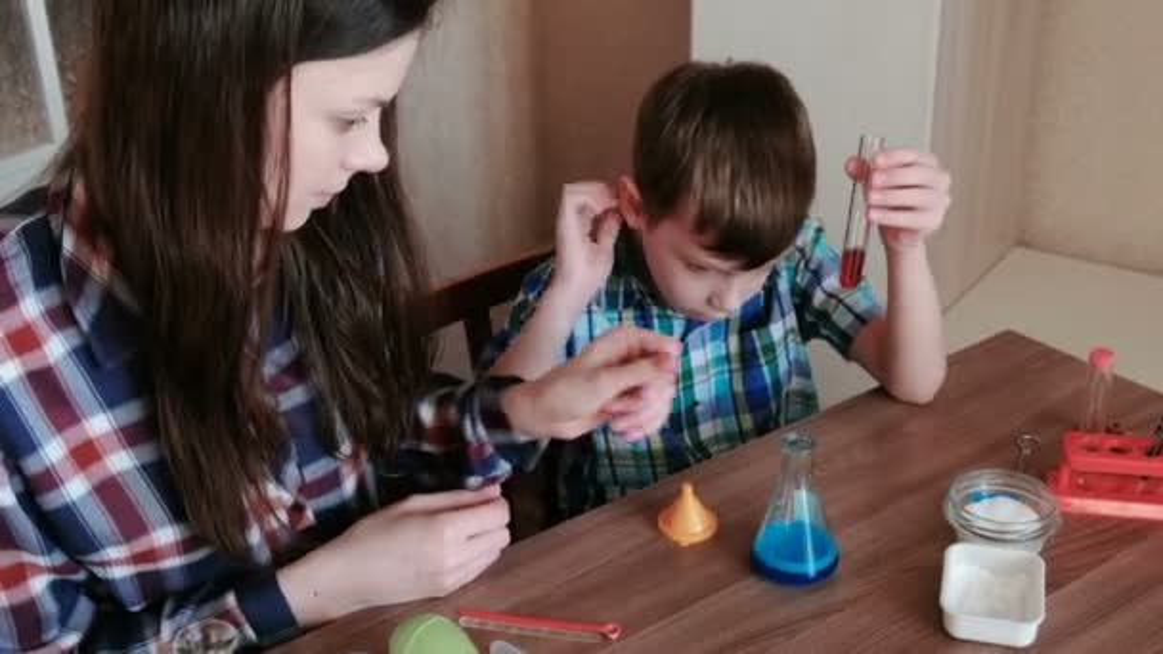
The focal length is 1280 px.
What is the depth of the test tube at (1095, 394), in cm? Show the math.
Endpoints: (1102, 346), (1092, 431)
Real size ~ 7.8 cm
Apparent size = sqrt((1102 - 1092)**2 + (431 - 346)**2) = 86 px
Depth = focal length * real size / apparent size = 1280 * 7.8 / 86 = 116.1 cm
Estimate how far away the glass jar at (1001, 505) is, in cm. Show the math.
Endpoints: (944, 499), (1060, 516)
Real size ~ 9.4 cm
Apparent size = sqrt((1060 - 944)**2 + (516 - 499)**2) = 117 px
Depth = focal length * real size / apparent size = 1280 * 9.4 / 117 = 102.8 cm
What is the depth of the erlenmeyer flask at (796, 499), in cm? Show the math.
Endpoints: (785, 434), (818, 582)
Real size ~ 11.7 cm
Apparent size = sqrt((818 - 785)**2 + (582 - 434)**2) = 152 px
Depth = focal length * real size / apparent size = 1280 * 11.7 / 152 = 98.5 cm
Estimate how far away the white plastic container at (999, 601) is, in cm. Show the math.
Endpoints: (939, 595), (1046, 595)
Real size ~ 7.9 cm
Apparent size = 1046 - 939 = 107 px
Depth = focal length * real size / apparent size = 1280 * 7.9 / 107 = 94.5 cm
